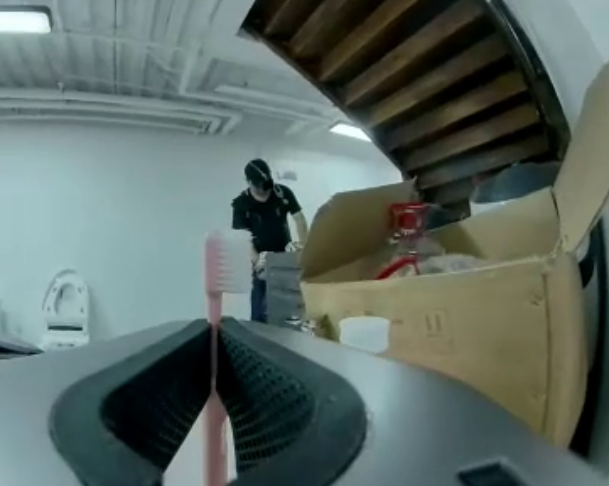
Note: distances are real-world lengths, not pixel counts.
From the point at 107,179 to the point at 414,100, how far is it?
2786 mm

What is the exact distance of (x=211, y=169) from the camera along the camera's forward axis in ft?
8.682

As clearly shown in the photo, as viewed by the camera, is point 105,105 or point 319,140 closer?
point 105,105

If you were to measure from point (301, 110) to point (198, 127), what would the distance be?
1202 millimetres

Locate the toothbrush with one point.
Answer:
[215, 464]

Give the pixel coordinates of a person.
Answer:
[264, 230]

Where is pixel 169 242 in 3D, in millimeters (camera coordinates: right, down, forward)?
(-1325, 28, 2315)

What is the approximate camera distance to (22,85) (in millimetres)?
1168

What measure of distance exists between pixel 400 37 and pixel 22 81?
11.191 ft

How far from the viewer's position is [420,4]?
44.68 inches

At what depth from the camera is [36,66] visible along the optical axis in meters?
1.079

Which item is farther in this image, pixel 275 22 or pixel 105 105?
pixel 105 105

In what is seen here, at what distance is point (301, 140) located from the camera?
353.1 cm

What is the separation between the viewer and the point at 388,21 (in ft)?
4.141

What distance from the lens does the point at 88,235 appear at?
1802 mm

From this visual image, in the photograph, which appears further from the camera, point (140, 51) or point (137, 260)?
point (137, 260)

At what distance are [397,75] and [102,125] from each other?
275.8cm

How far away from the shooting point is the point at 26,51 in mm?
884

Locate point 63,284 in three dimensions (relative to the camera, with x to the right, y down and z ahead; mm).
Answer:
(-2006, 474, 1574)
